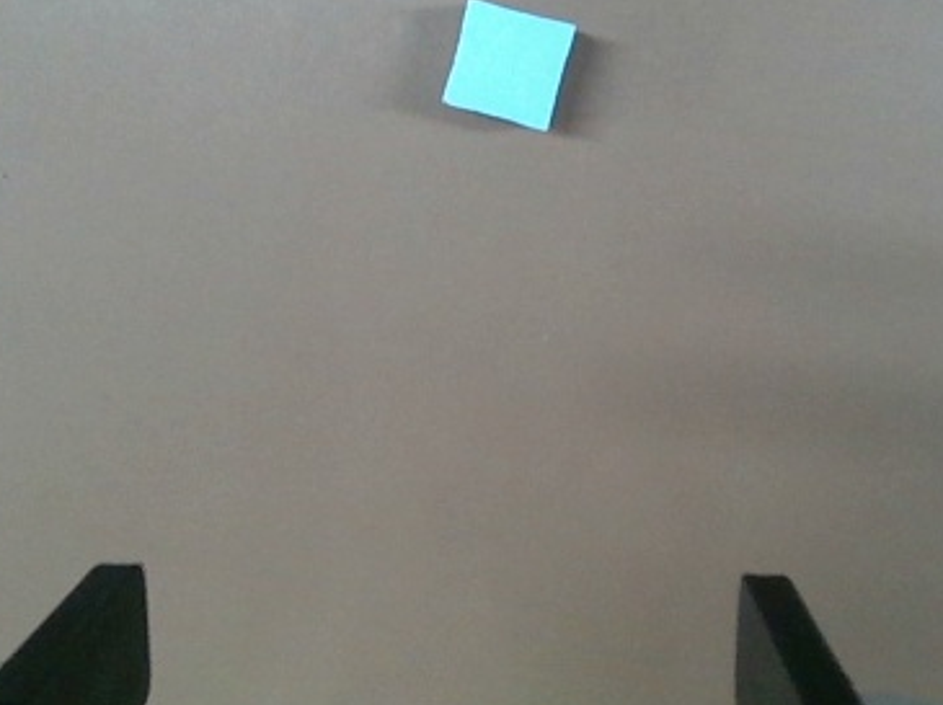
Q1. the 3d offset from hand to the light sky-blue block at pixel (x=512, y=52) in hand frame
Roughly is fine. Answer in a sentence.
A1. The arm brings its fingertips to the light sky-blue block at pixel (x=512, y=52) by translating the gripper 1cm to the right, 14cm up and 39cm forward.

